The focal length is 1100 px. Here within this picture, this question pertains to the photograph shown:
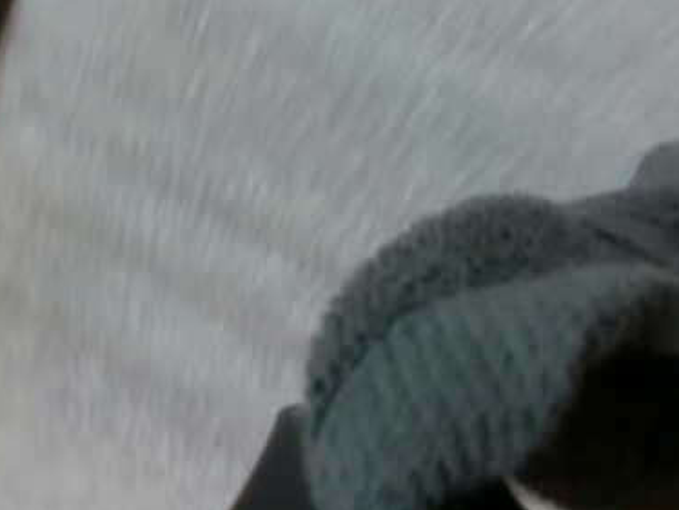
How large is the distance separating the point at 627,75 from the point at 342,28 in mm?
107

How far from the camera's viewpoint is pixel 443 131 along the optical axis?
384mm

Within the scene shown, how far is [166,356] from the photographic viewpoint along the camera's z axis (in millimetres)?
424

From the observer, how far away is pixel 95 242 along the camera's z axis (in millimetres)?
446

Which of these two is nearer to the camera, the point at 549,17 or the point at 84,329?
the point at 549,17

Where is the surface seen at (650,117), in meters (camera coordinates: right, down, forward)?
(0.098, -0.044, 0.353)

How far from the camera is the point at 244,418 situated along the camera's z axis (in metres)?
0.404

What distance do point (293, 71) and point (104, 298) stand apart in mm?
119

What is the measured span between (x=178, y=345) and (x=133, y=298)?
0.029m

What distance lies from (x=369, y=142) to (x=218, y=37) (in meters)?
0.082

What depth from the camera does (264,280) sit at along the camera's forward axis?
0.409 metres

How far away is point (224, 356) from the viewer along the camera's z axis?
41.2 cm

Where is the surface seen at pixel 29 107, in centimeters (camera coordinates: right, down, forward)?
(-13.3, -6.3, 47.2)

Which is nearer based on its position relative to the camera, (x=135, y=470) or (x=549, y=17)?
(x=549, y=17)

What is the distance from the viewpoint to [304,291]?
0.401m

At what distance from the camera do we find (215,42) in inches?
17.05

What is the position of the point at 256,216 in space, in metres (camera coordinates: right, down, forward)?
(-0.031, -0.014, 0.414)

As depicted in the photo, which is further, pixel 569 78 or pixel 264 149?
pixel 264 149

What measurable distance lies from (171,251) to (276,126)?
0.212 feet

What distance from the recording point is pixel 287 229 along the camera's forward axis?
1.336 ft

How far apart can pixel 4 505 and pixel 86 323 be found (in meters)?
0.082
